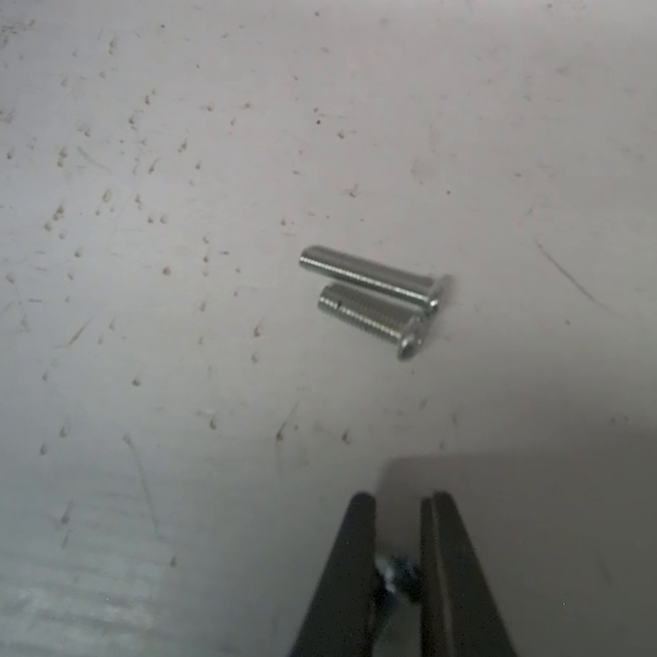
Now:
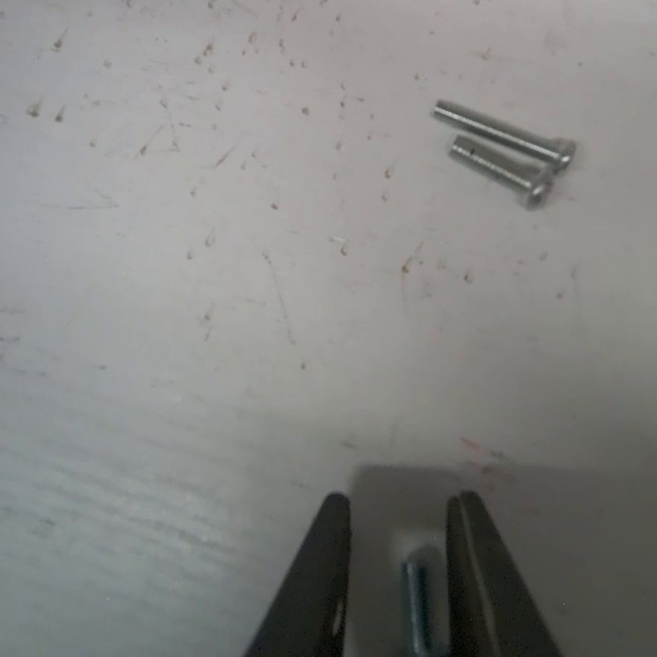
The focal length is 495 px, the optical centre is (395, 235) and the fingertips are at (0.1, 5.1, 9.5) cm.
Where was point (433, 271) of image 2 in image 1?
[309, 435]
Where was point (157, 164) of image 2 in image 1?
[4, 348]
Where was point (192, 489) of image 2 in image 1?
out of view
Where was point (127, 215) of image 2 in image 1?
out of view
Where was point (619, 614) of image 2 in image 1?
out of view
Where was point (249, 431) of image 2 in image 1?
[114, 649]
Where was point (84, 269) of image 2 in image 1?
out of view
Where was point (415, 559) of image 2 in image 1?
out of view
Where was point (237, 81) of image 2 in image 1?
[91, 245]
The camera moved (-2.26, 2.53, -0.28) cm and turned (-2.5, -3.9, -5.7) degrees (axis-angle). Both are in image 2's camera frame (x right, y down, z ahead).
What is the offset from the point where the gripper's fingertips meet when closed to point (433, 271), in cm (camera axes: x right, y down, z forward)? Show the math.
In image 1: (309, 435)
Lens distortion: small
Corrected for the turn = (309, 435) rotated by (2.5, 3.9, 5.7) degrees = (327, 401)
Parallax in y = 401 - 271 = 130 px
Pixels from centre = 401 - 235 = 166 px
Depth = (focal length * move down - pixels from centre * move ahead) / parallax = (495 * 2.53 - 166 * (-0.28)) / 130 = (1252.35 - (-46.48)) / 130 = 1298.83 / 130 = 10.0 cm
Right of the camera = (x - centre x) * depth / focal length = (433 - 395) * 10.0 / 495 = 0.8 cm
Down from the camera = (y - centre y) * depth / focal length = (271 - 235) * 10.0 / 495 = 0.7 cm
From the fingertips = (right, down, depth) - fingertips = (0.8, 0.7, 10.0) - (0.1, 5.1, 9.5) = (0.7, -4.4, 0.5) cm
Would closing now pinch that exact spot? no
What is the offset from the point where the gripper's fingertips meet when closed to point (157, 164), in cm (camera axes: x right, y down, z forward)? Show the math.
In image 1: (4, 348)
Lens distortion: small, but non-square pixels can throw off triangulation
Depth: about 11.5 cm
Right of the camera = (x - centre x) * depth / focal length = (157 - 395) * 11.5 / 495 = -5.5 cm
Down from the camera = (y - centre y) * depth / focal length = (164 - 235) * 11.5 / 495 = -1.6 cm
From the fingertips = (right, down, depth) - fingertips = (-5.5, -1.6, 11.5) - (0.1, 5.1, 9.5) = (-5.6, -6.7, 2.0) cm
Would closing now pinch that exact spot? no
